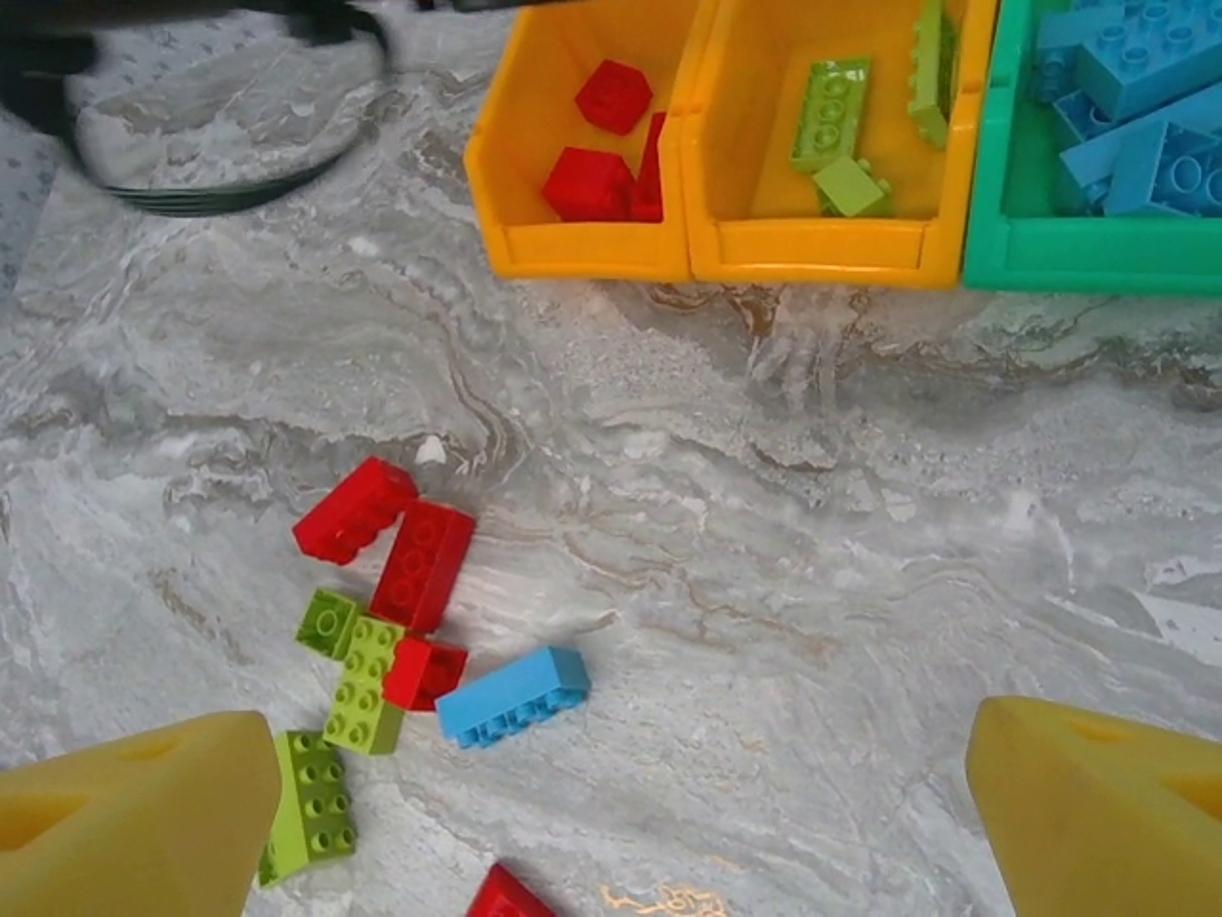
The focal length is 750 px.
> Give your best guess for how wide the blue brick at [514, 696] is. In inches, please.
Roughly 1.1 inches.
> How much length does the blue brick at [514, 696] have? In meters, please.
That's around 0.071 meters.
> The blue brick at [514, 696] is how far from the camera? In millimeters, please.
Approximately 328 millimeters.
